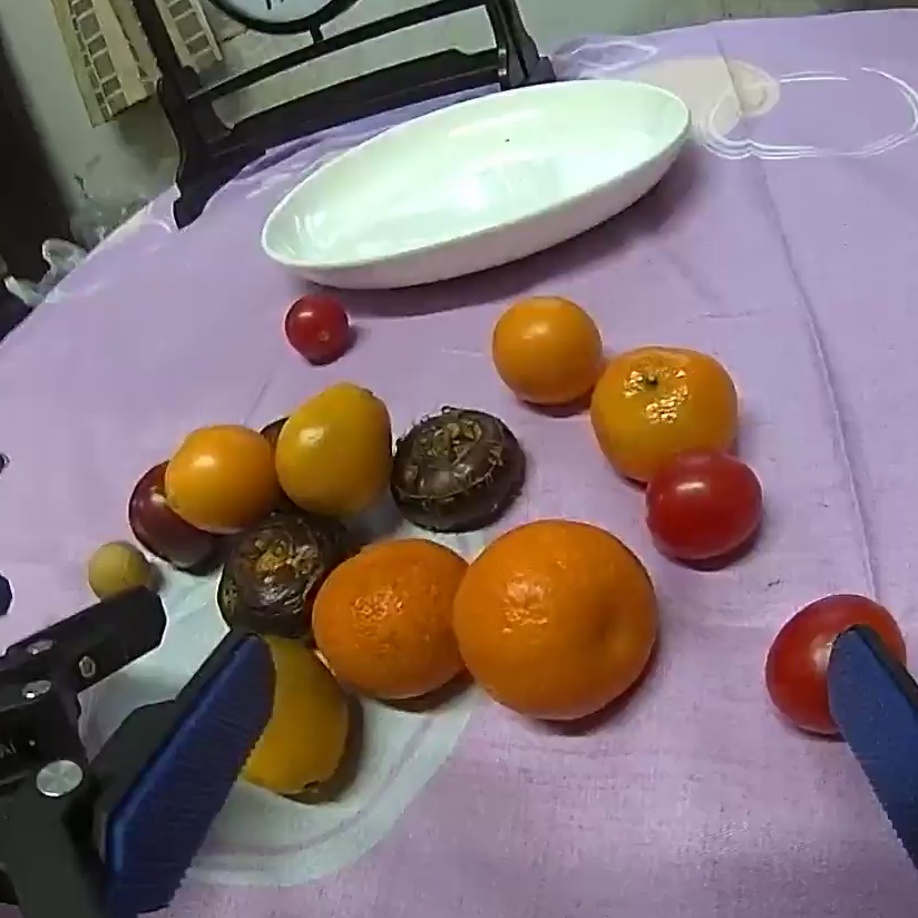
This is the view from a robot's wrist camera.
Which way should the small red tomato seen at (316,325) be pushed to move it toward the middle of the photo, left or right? Right.
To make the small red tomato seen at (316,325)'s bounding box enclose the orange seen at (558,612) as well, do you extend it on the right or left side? Right.
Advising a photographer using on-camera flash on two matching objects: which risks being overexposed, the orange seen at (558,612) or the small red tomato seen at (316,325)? The orange.
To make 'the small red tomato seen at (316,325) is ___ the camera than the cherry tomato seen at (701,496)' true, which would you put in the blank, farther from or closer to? Farther from.
